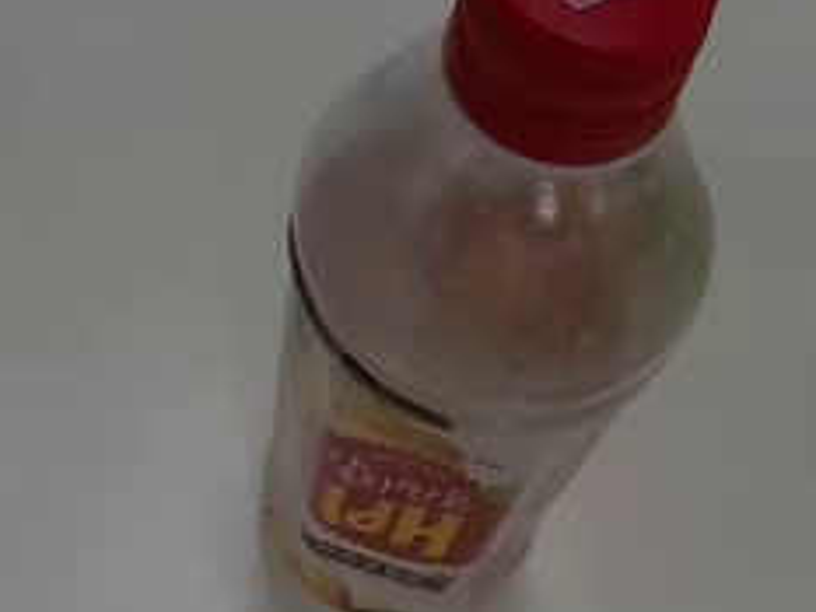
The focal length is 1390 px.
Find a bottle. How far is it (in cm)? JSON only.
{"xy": [478, 260], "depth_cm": 19.2}
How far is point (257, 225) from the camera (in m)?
0.382
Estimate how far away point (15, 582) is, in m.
0.338
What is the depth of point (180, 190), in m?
0.383
